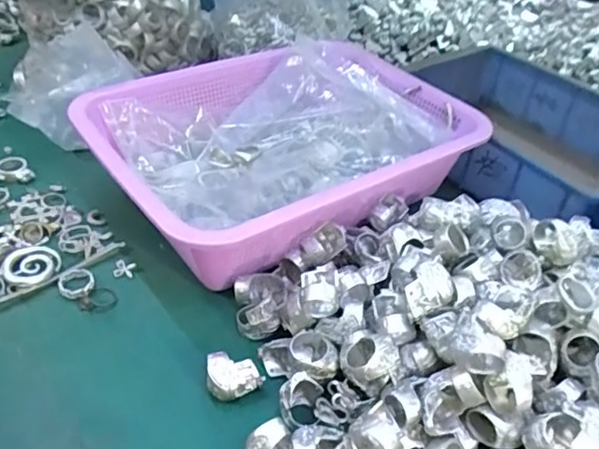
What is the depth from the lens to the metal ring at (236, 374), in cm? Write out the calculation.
Edges: (206, 377), (265, 377)
Real span parallel to the image plane ≈ 3.6 cm
Span in the image = 265 - 206 = 59 px
Focal length ≈ 560 px
Distance = focal length * real span / span in the image = 560 * 3.6 / 59 = 34.2 cm
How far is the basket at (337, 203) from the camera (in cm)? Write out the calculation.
Edges: (177, 255), (484, 114)
Real span parallel to the image plane ≈ 29.1 cm
Span in the image = sqrt((484 - 177)^2 + (255 - 114)^2) = 338 px
Distance = focal length * real span / span in the image = 560 * 29.1 / 338 = 48.2 cm
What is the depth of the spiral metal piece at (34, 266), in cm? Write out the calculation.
Edges: (0, 271), (61, 260)
Real span parallel to the image plane ≈ 4.6 cm
Span in the image = sqrt((61 - 0)^2 + (271 - 260)^2) = 62 px
Distance = focal length * real span / span in the image = 560 * 4.6 / 62 = 41.5 cm
